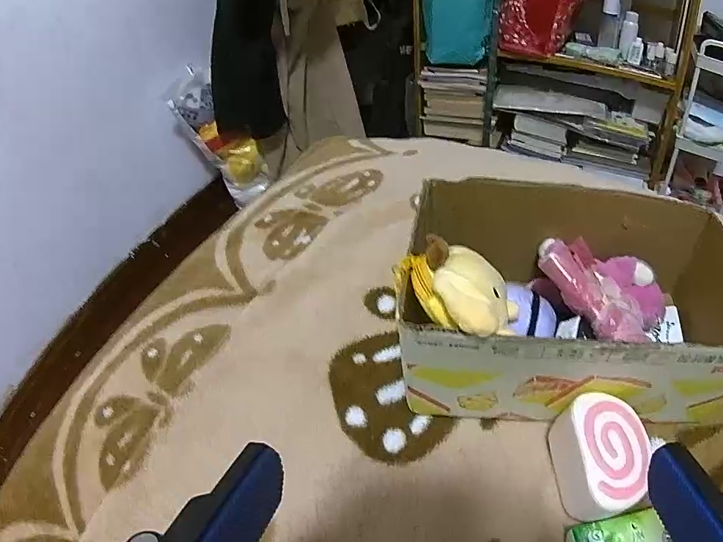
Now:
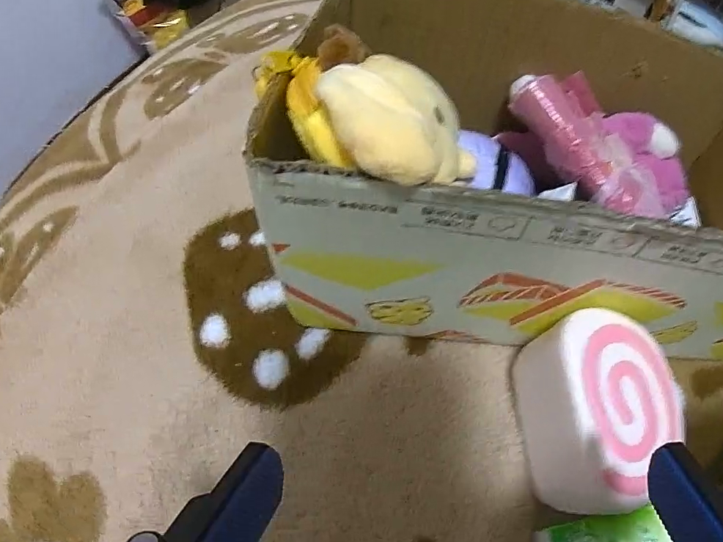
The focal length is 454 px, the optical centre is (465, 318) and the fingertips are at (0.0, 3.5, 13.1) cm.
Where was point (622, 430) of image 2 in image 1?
[610, 463]
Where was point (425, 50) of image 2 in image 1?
[481, 226]
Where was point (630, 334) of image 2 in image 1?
[615, 406]
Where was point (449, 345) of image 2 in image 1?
[508, 422]
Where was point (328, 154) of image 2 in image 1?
[443, 320]
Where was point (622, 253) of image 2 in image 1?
[600, 360]
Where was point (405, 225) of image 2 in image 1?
[482, 354]
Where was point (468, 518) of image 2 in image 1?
[522, 527]
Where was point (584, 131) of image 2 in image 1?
[584, 281]
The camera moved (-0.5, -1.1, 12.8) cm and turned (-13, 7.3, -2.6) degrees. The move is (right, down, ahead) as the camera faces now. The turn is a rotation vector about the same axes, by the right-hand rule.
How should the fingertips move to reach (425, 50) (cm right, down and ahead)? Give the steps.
Match in image 1: (481, 226)
Lens distortion: too large to triangulate
Depth by eye ≈ 21.3 cm
Right of the camera ≈ -2.2 cm
Down from the camera ≈ -14.5 cm
From the fingertips = (right, down, depth) − fingertips = (-2.2, -14.5, 21.3) − (0.0, 3.5, 13.1) = (-2.2, -18.0, 8.2) cm
Would the fingertips close on that exact spot? no
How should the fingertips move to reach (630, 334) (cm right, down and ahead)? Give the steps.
Match in image 1: (615, 406)
Lens distortion: small
With the camera's turn undone = (615, 406) rotated by (13, -7.3, 2.6) degrees = (549, 306)
Parallax in x = 549 − 630 = -81 px
Pixels from centre = 549 − 465 = 84 px
Depth = (focal length × move right − pixels from centre × move ahead) / parallax = (454 × (-0.5) − 84 × 12.8) / (-81) = (-227 − 1075.2) / (-81) = -1302.2 / (-81) = 16.1 cm
Right of the camera ≈ 6.2 cm
Down from the camera ≈ 0.6 cm
From the fingertips = (right, down, depth) − fingertips = (6.2, 0.6, 16.1) − (0.0, 3.5, 13.1) = (6.2, -2.9, 3.0) cm
Would the fingertips close on that exact spot? no
